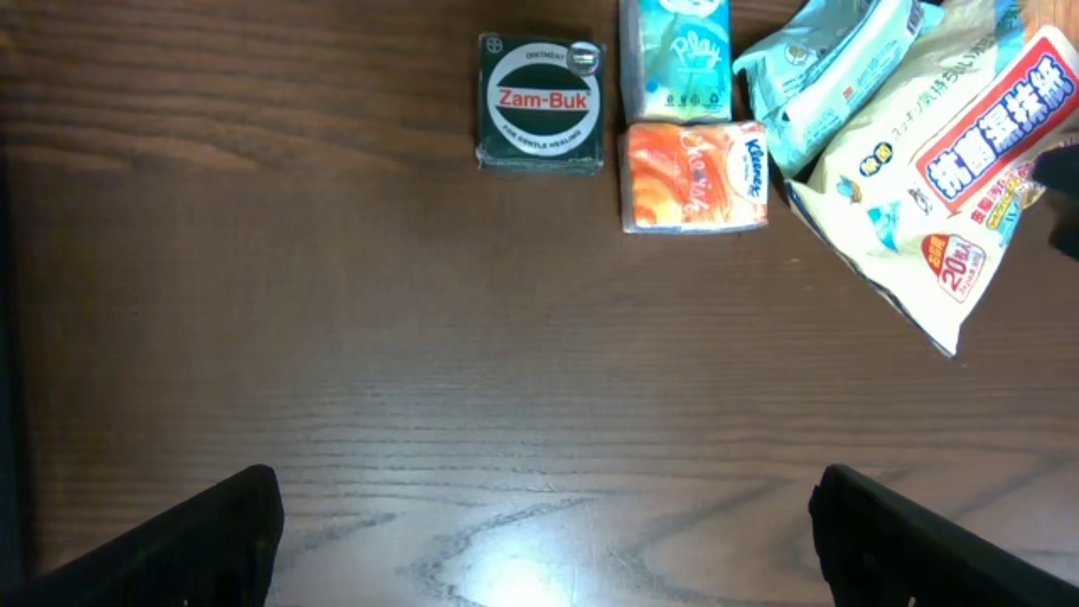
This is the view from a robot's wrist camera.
> How wide is the green Zam-Buk tin from the gripper's point of view? A rough figure will do. Reply in plain English.
The span of the green Zam-Buk tin from edge to edge is 6 cm.
> how far away is the green Zam-Buk tin at (542, 75) from the barcode at (916, 27)
A rough figure will do. Reply in plain English.
The barcode at (916, 27) and the green Zam-Buk tin at (542, 75) sit about 20 cm from each other.
